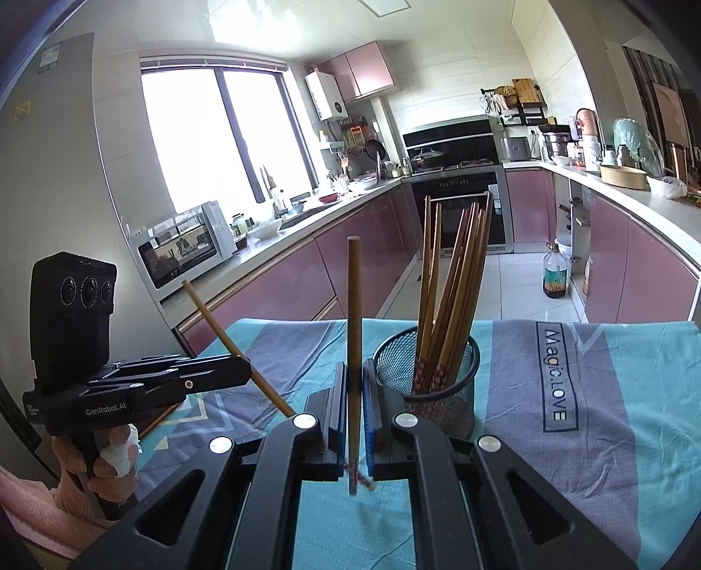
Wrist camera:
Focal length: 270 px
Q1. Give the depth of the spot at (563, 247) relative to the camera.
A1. 127.4 cm

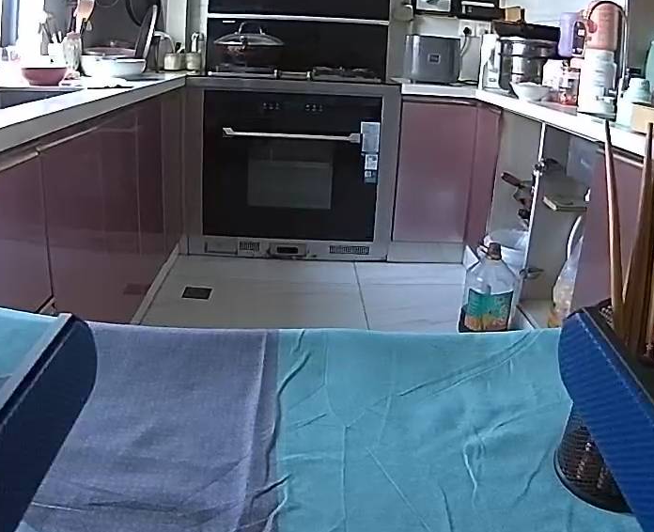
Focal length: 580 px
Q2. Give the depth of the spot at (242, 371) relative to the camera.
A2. 39.2 cm

